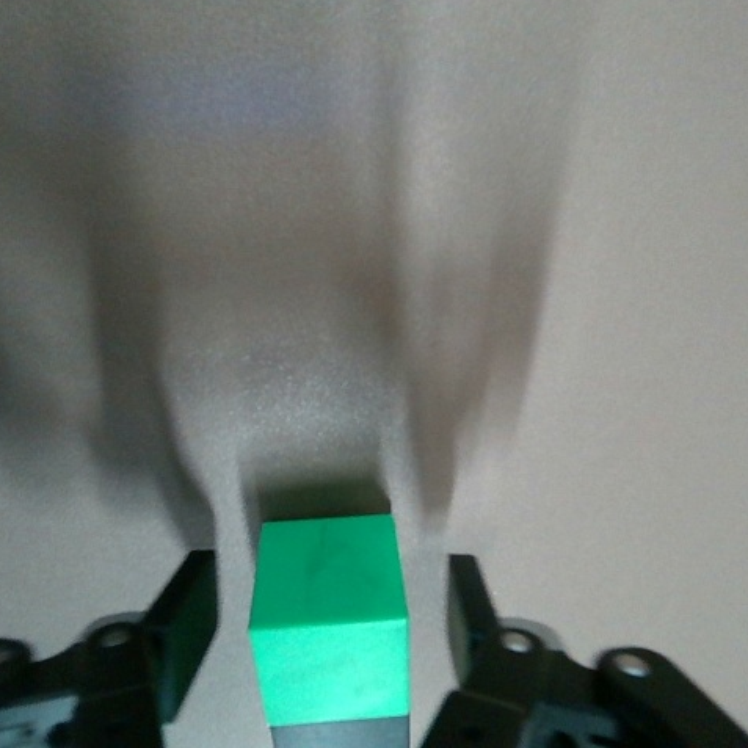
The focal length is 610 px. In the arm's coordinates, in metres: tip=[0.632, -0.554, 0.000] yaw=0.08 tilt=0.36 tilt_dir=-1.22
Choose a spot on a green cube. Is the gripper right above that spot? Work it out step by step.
Green cube: at (326, 615)
Where the gripper would land: (331, 608)
Gap right in the image ≈ -0.002 m
Gap up in the image ≈ 0.022 m
Image right, in the arm's axes = (cos(yaw), sin(yaw)) = (cos(0.08), sin(0.08)) = (0.997, 0.080)
Image up, in the arm's axes = (-sin(yaw), cos(yaw)) = (-0.080, 0.997)
Move = gap right × image right + gap up × image up = -0.002 × (0.997, 0.080) + 0.022 × (-0.080, 0.997) = (-0.004, 0.022) m
Target = tip + move = (0.632, -0.554) + (-0.004, 0.022) = (0.628, -0.532) m
Distance to move = √((-0.004)² + 0.022²) = 0.022 m
Lined up (within 0.02 m)? 0.022 ≥ 0.02, so no
